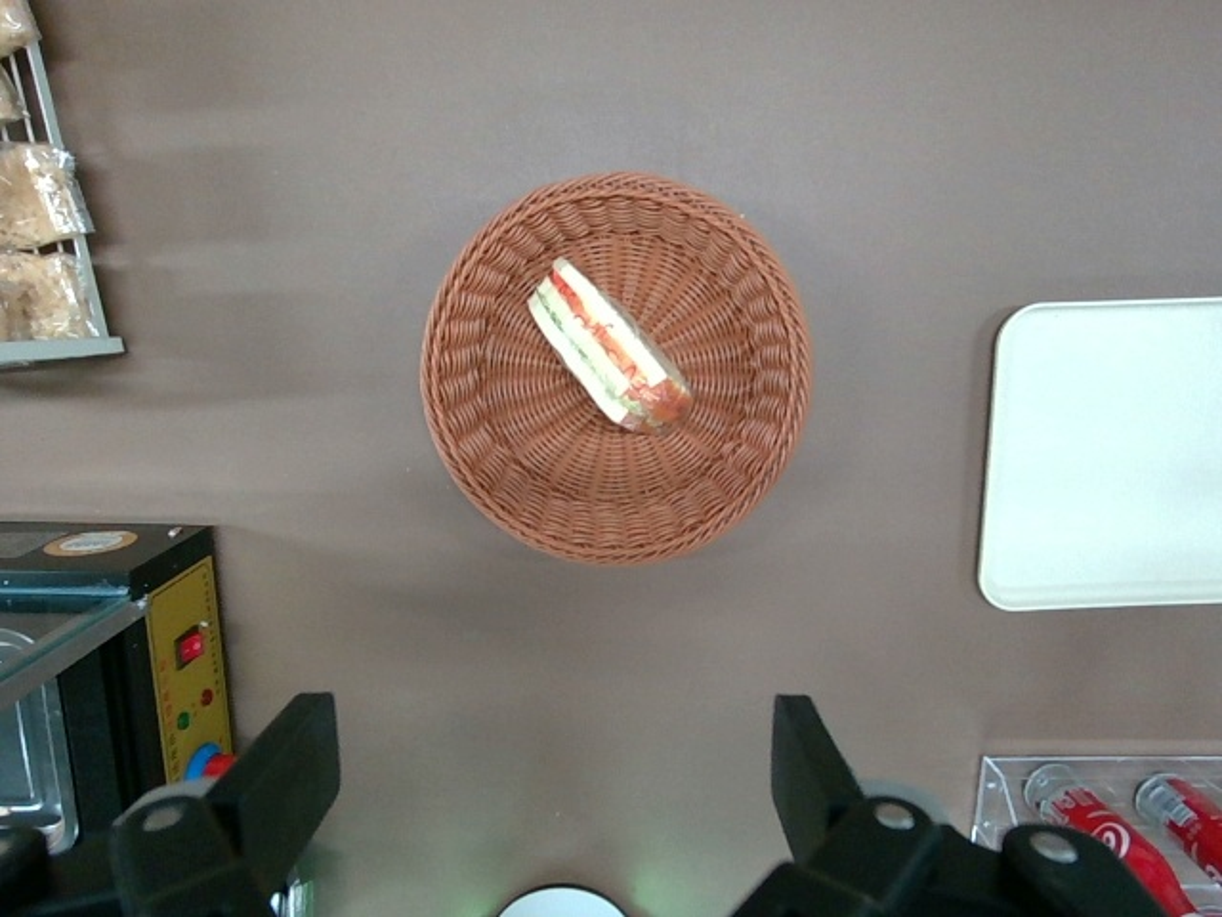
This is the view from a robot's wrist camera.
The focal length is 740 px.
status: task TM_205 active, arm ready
**Question:** Which of these two is further from the camera: the basket at pixel <499, 459>, the sandwich at pixel <608, 348>?
**Answer:** The basket.

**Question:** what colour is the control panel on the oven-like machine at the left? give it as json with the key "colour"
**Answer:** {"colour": "yellow"}

**Question:** Grasp planning: width of the basket at pixel <499, 459>?
**Answer:** Approx. 292 millimetres.

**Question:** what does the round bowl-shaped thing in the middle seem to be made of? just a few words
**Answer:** woven wicker or rattan

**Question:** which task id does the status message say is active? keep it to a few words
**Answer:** task TM_205

**Question:** open gripper how much for the sandwich at pixel <608, 348>?
**Answer:** Approx. 55 millimetres.

**Question:** Estimate the distance that separates the basket at pixel <499, 459> and the sandwich at pixel <608, 348>.
**Answer:** Approx. 156 millimetres.

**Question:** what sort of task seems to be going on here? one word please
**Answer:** serving

